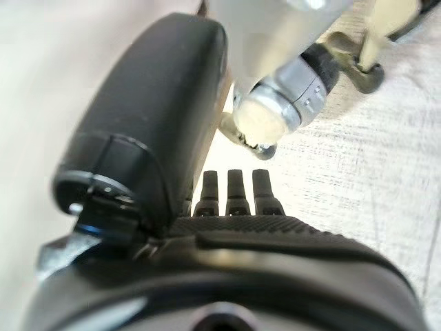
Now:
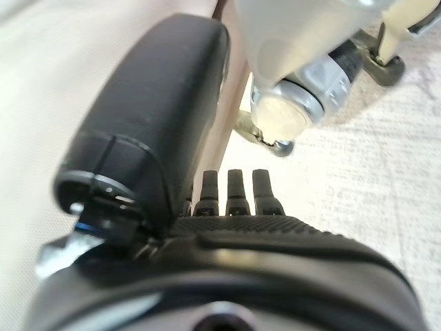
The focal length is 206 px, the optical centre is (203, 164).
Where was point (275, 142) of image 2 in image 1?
[257, 145]
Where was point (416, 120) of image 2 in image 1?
[392, 128]
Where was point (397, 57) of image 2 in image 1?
[378, 65]
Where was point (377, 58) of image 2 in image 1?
[359, 64]
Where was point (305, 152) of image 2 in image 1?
[286, 156]
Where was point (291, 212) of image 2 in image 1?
hidden
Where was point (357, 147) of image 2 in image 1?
[335, 153]
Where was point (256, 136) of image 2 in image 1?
[240, 137]
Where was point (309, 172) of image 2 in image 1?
[288, 176]
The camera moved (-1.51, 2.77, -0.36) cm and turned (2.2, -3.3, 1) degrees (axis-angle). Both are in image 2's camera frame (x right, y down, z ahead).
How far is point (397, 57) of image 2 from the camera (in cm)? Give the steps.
In image 1: (378, 65)
Lens distortion: small
Corrected for the turn = (378, 65) rotated by (-2.2, 3.3, -1) degrees = (394, 66)
Parallax in y = 66 - 57 = 9 px, too small to triangulate
Depth ~ 47.9 cm
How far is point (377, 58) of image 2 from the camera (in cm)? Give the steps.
In image 1: (359, 64)
Lens distortion: small
Corrected for the turn = (359, 64) rotated by (-2.2, 3.3, -1) degrees = (374, 66)
Parallax in y = 66 - 58 = 8 px, too small to triangulate
Depth ~ 47.8 cm
